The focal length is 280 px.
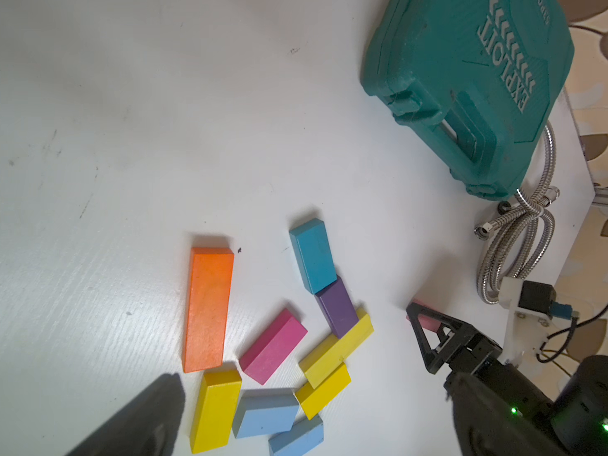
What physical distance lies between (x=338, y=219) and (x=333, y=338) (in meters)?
0.122

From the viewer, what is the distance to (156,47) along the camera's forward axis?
17.1 cm

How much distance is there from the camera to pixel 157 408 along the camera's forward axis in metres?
0.082

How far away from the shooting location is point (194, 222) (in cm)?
20.4

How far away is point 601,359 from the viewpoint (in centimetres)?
22.4

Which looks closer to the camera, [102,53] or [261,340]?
[102,53]

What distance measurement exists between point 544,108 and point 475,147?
0.336ft

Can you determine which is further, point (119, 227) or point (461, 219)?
point (461, 219)

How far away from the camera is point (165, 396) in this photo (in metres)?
0.087

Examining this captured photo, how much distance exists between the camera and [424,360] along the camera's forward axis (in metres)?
0.318

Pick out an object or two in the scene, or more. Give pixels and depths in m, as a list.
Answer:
- blocks [207, 307]: 0.208 m

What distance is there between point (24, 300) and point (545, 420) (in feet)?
1.373

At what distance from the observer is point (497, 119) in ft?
0.868

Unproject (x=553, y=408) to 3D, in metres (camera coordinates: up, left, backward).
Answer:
(-0.153, -0.226, -0.235)

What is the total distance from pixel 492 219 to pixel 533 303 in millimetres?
145

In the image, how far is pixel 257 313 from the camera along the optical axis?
0.246 m

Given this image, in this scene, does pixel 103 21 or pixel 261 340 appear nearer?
pixel 103 21

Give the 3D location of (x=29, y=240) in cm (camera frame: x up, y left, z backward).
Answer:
(-0.7, 15.4, -16.4)
